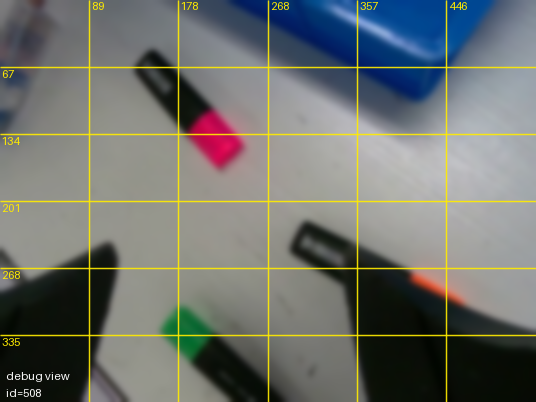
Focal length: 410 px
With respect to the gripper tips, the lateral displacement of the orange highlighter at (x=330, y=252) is 5.8 cm right.
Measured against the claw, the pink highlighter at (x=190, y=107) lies left.
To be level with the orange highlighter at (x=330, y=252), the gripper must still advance 6.0 cm.
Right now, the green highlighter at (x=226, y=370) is 15.5 cm from the gripper tips.
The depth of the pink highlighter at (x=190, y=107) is 28.8 cm.
